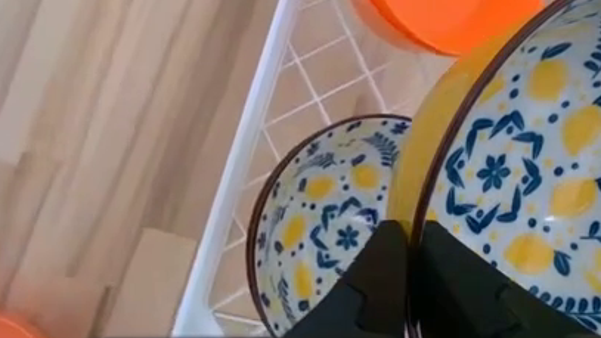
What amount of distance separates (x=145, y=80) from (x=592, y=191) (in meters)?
0.340

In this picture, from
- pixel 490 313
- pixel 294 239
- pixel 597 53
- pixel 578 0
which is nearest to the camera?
pixel 490 313

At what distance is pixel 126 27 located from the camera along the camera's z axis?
394mm

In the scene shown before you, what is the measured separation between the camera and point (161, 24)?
1.310ft

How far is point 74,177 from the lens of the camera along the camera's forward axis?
388 mm

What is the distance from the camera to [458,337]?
0.068 meters

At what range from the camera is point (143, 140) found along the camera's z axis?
1.302ft

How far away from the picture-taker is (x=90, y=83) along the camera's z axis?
1.278ft

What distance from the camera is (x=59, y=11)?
386 millimetres

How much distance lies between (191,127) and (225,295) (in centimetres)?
14.1

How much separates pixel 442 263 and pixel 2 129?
384mm

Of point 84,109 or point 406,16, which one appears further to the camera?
point 84,109

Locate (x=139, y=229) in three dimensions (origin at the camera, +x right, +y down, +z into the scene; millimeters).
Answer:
(-124, 47, 396)

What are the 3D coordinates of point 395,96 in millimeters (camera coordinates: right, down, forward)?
(89, -68, 439)

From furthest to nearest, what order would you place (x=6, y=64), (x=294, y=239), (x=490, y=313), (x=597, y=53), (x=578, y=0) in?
(x=6, y=64) > (x=294, y=239) > (x=597, y=53) > (x=578, y=0) > (x=490, y=313)

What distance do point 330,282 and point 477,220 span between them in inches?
4.62

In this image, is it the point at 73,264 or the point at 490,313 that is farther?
the point at 73,264

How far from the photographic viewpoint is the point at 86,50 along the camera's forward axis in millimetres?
389

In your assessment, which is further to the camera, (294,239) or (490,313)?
(294,239)

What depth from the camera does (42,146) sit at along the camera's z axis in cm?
38.3

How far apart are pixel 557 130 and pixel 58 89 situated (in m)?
0.359

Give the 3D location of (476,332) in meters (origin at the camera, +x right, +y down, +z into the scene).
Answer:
(0.023, 0.022, 0.060)

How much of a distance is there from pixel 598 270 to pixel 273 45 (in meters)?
0.191
